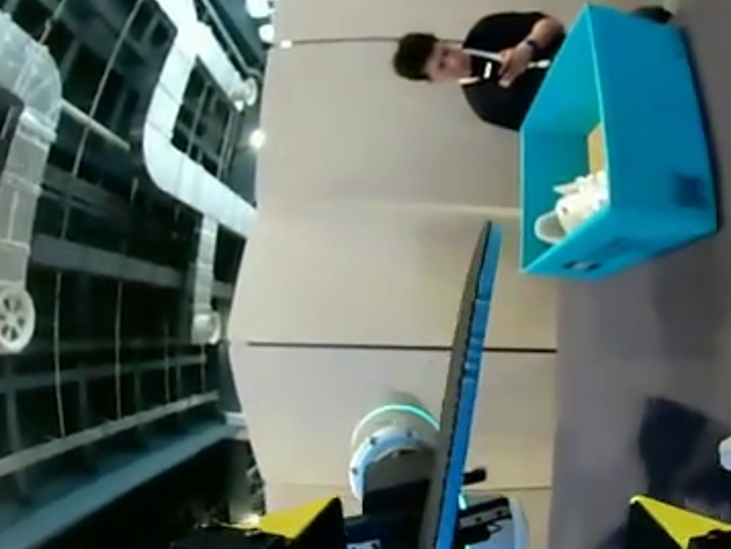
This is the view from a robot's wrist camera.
* **the surface at (246, 300) observed depth:** 1.83 metres
* **farther target (the surface at (719, 318), the surface at (578, 461)):** The surface at (578, 461)
* **depth reading for the surface at (254, 261):** 1.90 metres
* **the surface at (246, 300)–the surface at (533, 324) distance:** 1.23 metres
* **farthest of the surface at (394, 541) and the surface at (533, 324):** The surface at (533, 324)
* **range to the surface at (259, 351):** 1.78 metres
* **straight-line distance the surface at (259, 351) to the surface at (394, 541):** 1.61 metres
* **direct distance the surface at (254, 261)–the surface at (578, 461):** 1.56 metres
